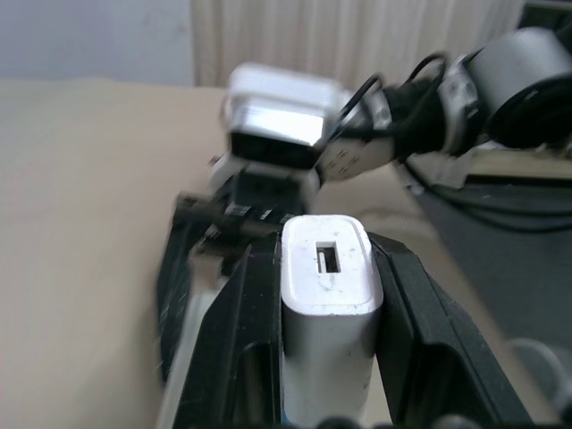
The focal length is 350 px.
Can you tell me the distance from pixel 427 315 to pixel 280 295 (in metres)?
0.028

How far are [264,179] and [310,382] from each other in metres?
0.133

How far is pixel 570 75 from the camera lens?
0.222 meters

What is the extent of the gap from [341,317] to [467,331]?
23mm

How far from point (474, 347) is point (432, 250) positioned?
0.799ft

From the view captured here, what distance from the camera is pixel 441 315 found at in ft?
0.213

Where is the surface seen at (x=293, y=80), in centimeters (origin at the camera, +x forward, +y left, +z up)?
(15.3, -0.3, 5.9)

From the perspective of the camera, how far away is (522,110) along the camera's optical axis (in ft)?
0.775

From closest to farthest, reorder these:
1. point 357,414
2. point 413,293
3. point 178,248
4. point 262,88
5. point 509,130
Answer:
point 413,293 → point 357,414 → point 262,88 → point 178,248 → point 509,130

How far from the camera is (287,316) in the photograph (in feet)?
0.248

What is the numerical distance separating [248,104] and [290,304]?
10.2 centimetres

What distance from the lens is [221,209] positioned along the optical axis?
0.631 feet

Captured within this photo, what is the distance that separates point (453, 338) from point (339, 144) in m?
0.213

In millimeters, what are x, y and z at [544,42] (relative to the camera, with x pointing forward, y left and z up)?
(238, -178, 120)

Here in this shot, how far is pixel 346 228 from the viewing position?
9.6 centimetres

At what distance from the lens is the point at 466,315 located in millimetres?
66

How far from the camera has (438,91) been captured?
0.862 feet

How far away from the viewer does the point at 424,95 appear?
26.6 cm

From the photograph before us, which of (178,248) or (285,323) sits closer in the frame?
(285,323)

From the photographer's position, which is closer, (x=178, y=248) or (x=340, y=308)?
(x=340, y=308)

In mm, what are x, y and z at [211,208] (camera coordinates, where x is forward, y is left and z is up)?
(192, 41, 4)

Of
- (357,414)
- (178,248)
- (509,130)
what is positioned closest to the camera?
(357,414)

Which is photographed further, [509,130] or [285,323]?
[509,130]
